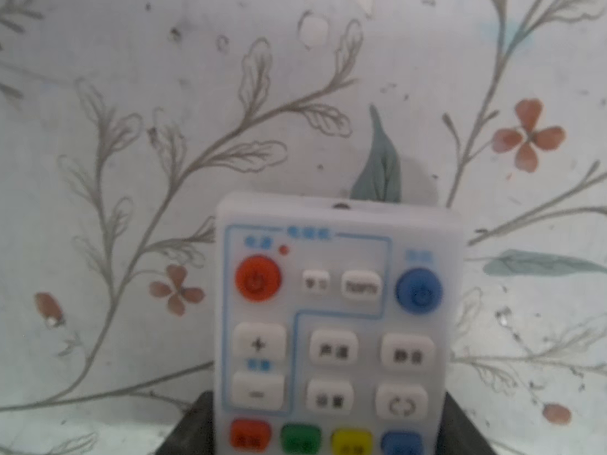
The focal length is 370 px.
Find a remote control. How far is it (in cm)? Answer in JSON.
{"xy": [337, 275], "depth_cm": 6.9}
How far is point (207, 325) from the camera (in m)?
0.093
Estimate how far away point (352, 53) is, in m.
0.077
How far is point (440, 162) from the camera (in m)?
0.082
